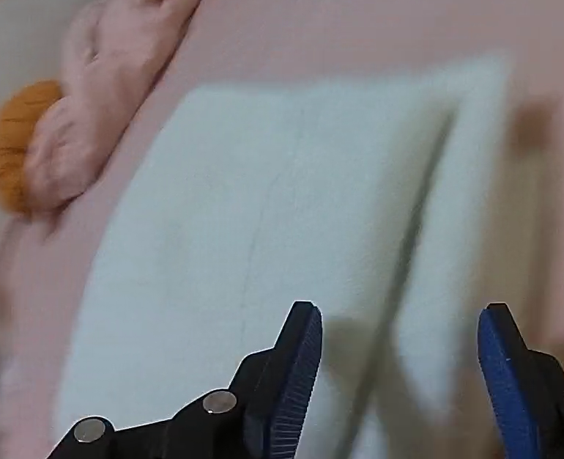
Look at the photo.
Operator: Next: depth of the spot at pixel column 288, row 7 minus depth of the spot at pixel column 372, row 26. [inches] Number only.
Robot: 5.5
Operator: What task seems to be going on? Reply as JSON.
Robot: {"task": "gripper positioned close to a large pale white object, possibly to grasp or move it", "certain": false}
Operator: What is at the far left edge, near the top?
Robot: It is a blurry, rounded orange-brown object that looks soft.
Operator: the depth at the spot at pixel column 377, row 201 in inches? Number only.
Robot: 6.0
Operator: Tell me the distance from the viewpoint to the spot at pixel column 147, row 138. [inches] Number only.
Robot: 23.6
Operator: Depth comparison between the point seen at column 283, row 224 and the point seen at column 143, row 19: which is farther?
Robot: point seen at column 143, row 19
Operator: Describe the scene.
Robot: A blurry, large pale white object with a dark seam or gap along its right side fills most of the view, resting on a pinkish surface. A bunched pink, fabric-like item and something orange-brown sit at the upper left. Dark gripper fingers with ridged blue inner faces reach in from the bottom.
